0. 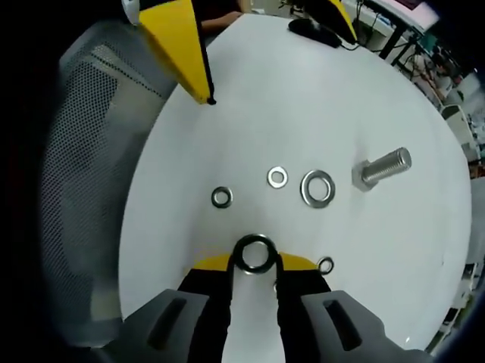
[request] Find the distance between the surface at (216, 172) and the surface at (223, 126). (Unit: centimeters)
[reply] 5.0
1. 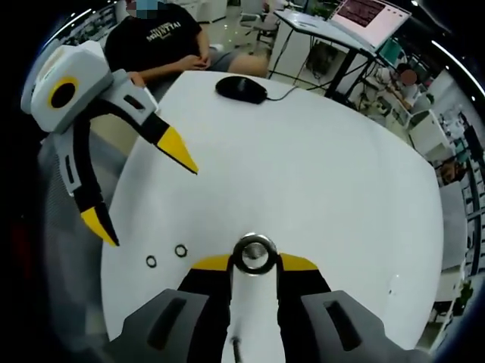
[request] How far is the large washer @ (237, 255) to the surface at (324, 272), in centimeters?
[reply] 16.8
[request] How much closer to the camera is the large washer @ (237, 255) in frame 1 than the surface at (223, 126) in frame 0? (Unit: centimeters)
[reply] 2.8
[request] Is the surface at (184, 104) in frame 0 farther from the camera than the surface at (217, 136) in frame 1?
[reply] no
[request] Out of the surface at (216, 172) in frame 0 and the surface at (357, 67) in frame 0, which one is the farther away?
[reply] surface at (357, 67) in frame 0
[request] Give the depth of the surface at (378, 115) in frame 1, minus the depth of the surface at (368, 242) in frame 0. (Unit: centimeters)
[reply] 131.3
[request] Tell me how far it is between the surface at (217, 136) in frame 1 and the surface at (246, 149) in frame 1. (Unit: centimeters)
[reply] 5.6
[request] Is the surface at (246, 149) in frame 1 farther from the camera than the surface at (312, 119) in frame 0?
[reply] yes
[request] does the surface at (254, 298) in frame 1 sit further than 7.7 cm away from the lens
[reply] yes
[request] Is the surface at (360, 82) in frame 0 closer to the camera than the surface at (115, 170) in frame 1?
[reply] yes
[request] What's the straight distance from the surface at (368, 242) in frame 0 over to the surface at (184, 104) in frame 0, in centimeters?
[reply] 25.7
